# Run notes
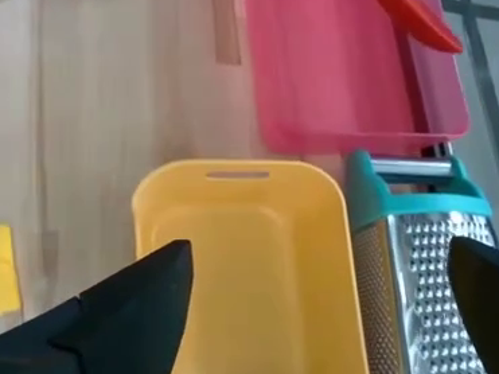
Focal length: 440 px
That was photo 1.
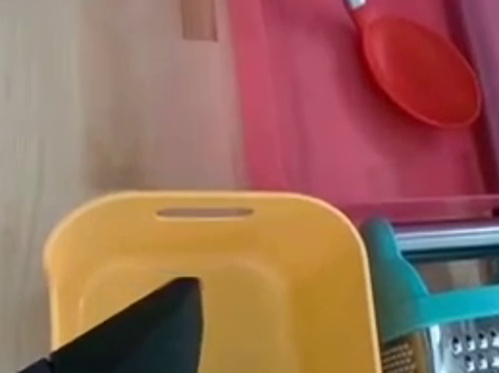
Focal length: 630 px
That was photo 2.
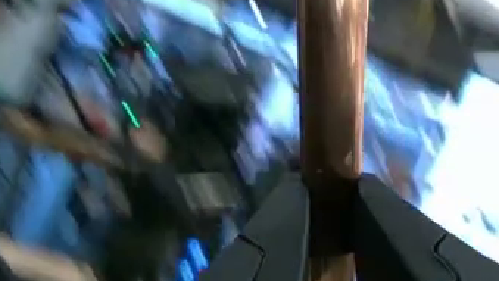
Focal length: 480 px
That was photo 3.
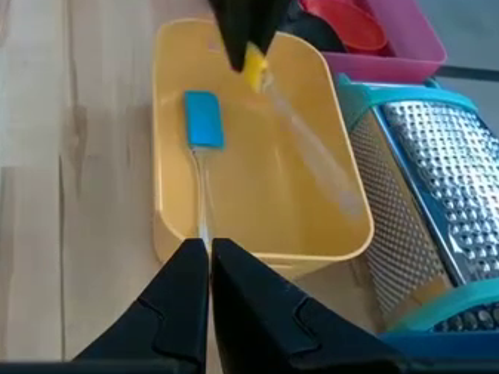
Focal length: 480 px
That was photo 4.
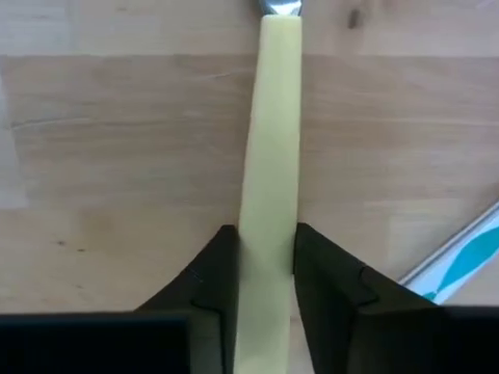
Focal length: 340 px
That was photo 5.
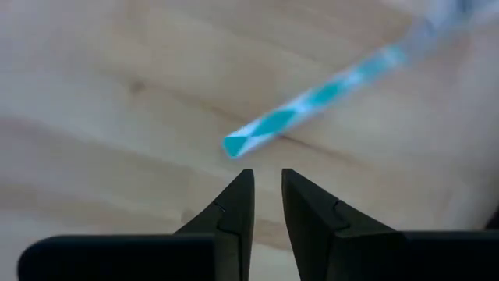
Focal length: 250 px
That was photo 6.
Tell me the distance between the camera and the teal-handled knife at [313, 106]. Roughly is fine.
around 16 centimeters
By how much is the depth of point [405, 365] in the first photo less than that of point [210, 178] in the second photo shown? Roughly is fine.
9 centimeters
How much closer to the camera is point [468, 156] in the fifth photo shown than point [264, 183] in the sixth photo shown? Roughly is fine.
8 centimeters
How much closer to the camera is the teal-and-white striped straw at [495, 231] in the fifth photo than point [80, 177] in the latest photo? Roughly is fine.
7 centimeters
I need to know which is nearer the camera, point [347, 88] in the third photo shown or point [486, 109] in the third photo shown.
point [347, 88] in the third photo shown
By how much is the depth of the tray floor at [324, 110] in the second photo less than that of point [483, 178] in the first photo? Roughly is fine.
117 centimeters
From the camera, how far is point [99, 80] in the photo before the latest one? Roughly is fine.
around 8 centimeters
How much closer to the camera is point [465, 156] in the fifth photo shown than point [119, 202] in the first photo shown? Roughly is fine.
25 centimeters
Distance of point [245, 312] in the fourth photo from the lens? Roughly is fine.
around 8 centimeters
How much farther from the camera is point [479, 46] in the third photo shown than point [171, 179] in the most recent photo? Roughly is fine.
363 centimeters
